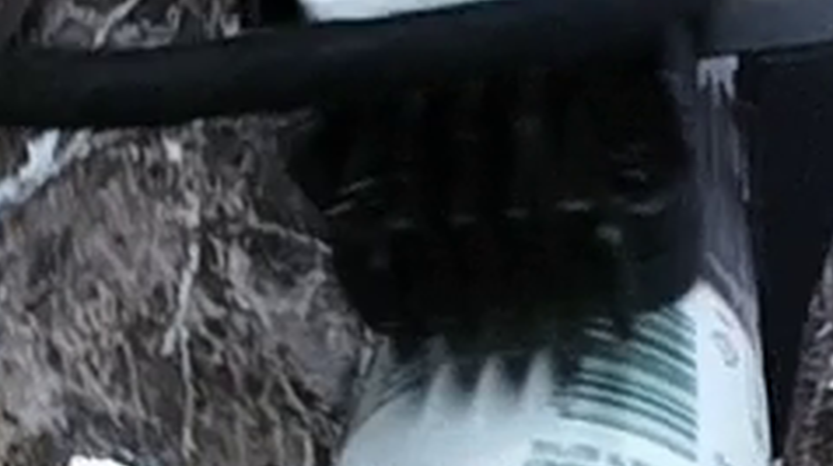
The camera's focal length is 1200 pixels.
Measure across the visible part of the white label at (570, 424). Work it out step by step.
Real size: about 4.0 cm
Opposite edges: (365, 391), (769, 456)
Apparent size = sqrt((769 - 365)^2 + (456 - 391)^2) = 409 px
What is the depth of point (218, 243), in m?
0.444
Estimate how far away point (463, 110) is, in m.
0.104
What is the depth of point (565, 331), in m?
0.109
